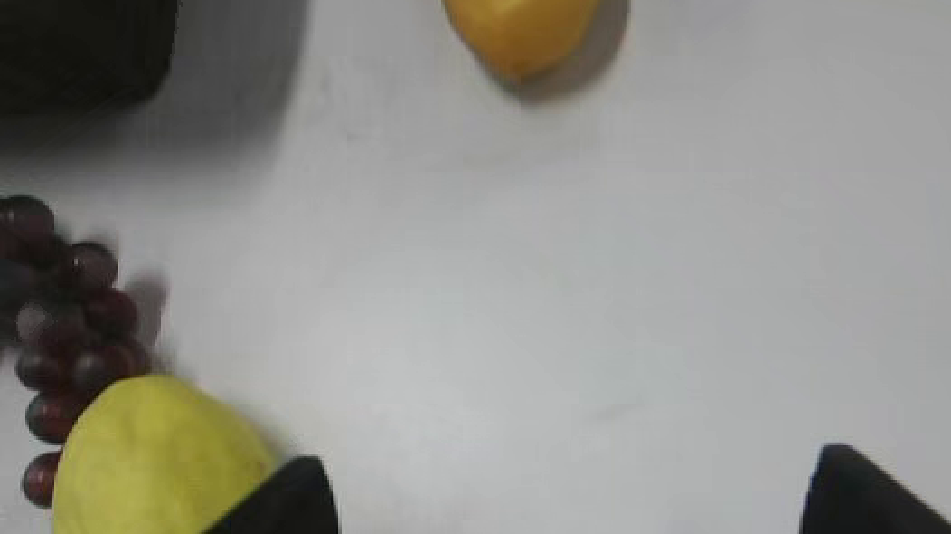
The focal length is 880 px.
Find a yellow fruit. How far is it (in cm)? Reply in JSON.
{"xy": [147, 486], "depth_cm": 25.1}
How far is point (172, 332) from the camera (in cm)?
32.1
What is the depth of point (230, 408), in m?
0.295
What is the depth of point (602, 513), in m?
0.288
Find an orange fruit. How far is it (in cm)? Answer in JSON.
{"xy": [519, 0], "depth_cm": 30.4}
